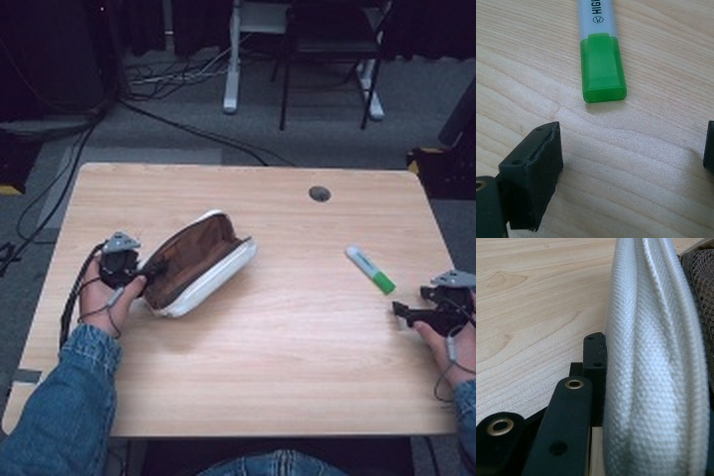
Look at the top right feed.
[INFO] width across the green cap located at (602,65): 2 cm
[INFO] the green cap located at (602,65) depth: 12 cm
